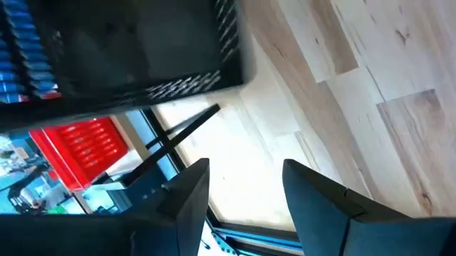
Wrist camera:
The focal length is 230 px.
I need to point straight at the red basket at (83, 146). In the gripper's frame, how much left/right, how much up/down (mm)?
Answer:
Left: 168 mm; down: 45 mm.
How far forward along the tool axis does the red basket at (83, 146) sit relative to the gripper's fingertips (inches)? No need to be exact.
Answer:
5 in.
